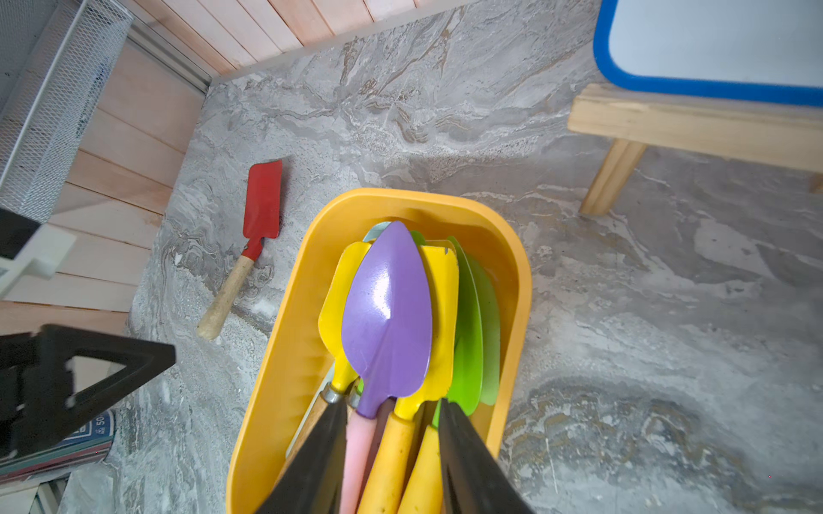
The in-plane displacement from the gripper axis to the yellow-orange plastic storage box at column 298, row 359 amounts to 7.9 cm to the left and 8.7 cm down.
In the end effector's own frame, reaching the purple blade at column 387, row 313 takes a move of 0.6 cm to the left, 2.3 cm down and 8.2 cm forward.
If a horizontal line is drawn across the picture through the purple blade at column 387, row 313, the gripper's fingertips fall below it.
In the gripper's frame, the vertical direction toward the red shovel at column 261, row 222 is down.
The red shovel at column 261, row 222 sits 31.5 cm from the gripper's fingertips.
